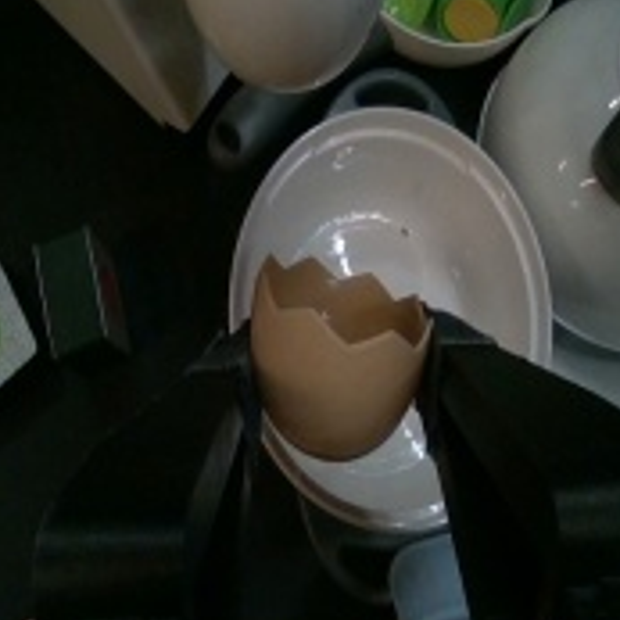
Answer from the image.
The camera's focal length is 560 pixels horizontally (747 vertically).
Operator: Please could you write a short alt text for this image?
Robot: A black gripper holds a broken brown eggshell over a white vessel.
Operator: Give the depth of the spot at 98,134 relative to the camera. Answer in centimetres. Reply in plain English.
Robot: 27.7 cm, roughly.
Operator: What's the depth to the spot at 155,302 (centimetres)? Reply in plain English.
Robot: Around 26.2 cm.
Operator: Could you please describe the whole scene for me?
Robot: A black two-fingered gripper holds a brown eggshell with a jagged open top above a white, glossy bowl or pot. Around it on a dark surface are other pale, rounded items, a small dark green box, and a container with something green and yellow inside. The lighting is rather dim.
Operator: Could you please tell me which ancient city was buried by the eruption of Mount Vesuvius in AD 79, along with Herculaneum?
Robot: Pompeii
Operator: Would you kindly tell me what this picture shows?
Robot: It shows a black gripper holding a brown, jagged-edged eggshell over a white, round vessel on a dark surface.
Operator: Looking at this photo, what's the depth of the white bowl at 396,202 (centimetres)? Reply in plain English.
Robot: 25.1 cm from the camera.
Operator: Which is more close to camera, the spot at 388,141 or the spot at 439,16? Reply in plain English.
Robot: That's the spot at 388,141.
